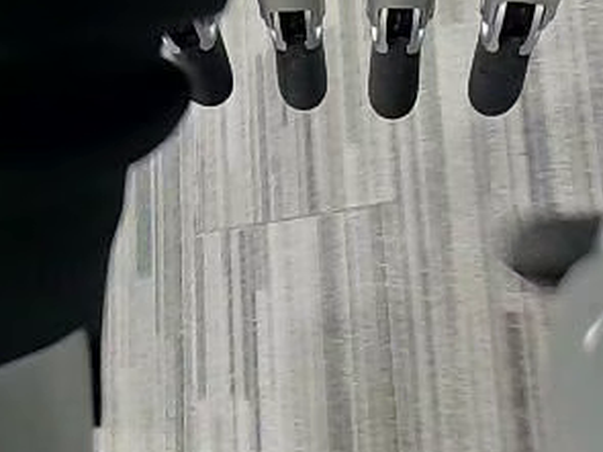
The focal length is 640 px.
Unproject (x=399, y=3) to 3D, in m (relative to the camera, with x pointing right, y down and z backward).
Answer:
(0.024, -0.054, -0.158)

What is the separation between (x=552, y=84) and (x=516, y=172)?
0.090m

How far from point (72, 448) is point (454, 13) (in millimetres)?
678

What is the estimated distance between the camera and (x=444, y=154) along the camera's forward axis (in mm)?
670

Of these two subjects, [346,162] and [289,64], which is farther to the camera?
[346,162]

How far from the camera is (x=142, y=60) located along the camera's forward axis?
0.071 m

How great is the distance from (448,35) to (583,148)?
18.8 centimetres

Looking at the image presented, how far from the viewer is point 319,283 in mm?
740

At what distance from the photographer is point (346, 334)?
71.4 centimetres

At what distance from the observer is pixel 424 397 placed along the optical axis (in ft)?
2.155

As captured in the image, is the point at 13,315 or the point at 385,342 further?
the point at 385,342

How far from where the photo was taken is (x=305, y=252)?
2.477 ft

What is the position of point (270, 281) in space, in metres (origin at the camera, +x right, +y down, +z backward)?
(-0.036, 0.068, -0.778)

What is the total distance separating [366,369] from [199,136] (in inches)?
15.00

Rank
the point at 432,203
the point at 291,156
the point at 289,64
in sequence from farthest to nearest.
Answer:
the point at 291,156, the point at 432,203, the point at 289,64

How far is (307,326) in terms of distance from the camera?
0.744 m

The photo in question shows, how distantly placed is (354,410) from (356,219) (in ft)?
0.694

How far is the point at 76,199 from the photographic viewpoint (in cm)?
6.9

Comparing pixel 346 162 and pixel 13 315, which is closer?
pixel 13 315

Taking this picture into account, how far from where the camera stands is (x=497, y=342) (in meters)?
0.620

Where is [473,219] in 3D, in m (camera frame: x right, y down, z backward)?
(0.176, -0.006, -0.646)

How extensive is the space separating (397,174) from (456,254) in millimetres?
111

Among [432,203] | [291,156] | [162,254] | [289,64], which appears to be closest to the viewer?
[289,64]
